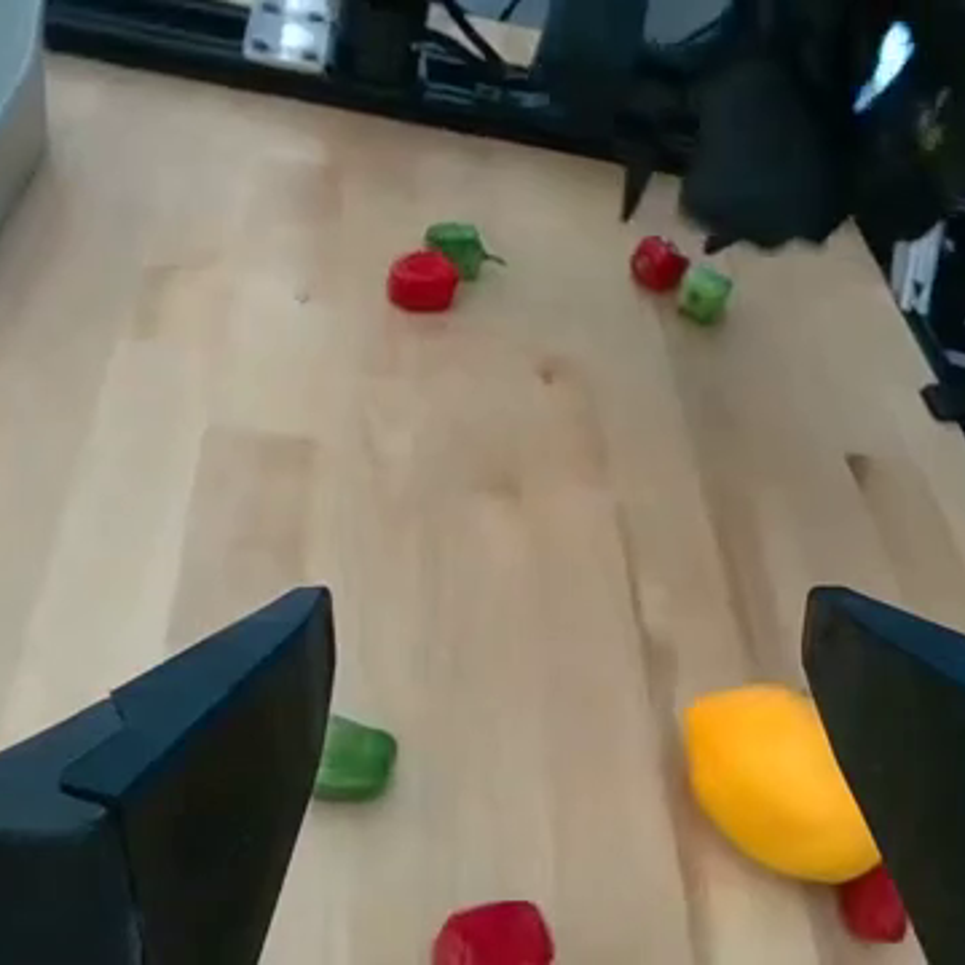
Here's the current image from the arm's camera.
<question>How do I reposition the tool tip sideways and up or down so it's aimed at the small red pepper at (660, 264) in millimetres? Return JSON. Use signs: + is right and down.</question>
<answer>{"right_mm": 88, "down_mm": -7}</answer>
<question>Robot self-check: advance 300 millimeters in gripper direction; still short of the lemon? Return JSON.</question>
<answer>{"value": false}</answer>
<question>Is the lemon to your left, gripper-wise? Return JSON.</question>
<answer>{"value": false}</answer>
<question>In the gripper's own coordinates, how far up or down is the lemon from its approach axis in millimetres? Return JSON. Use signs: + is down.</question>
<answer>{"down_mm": 134}</answer>
